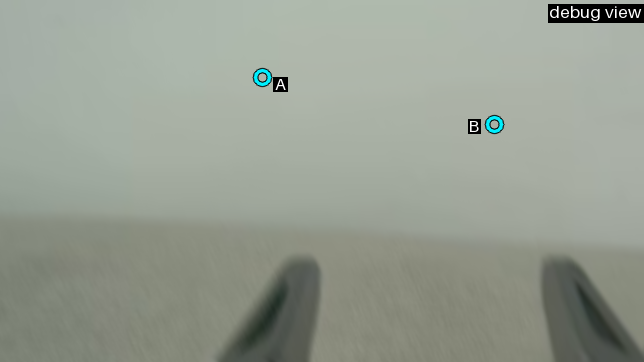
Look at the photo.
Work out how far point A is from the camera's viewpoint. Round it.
Roughly 26 inches.
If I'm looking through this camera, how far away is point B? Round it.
Roughly 24 inches.
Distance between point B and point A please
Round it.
Roughly 10 inches.
